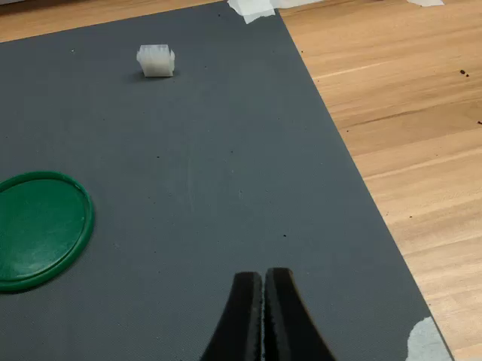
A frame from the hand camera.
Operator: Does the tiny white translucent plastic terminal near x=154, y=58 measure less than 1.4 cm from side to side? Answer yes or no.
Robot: no
